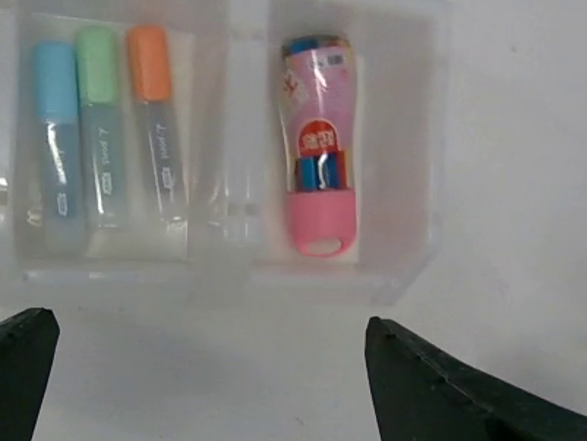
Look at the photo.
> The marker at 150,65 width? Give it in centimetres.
Close to 2.2 centimetres.
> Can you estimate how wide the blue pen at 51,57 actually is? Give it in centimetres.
I'd put it at 2.2 centimetres.
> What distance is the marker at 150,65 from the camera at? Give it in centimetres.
About 33.3 centimetres from the camera.
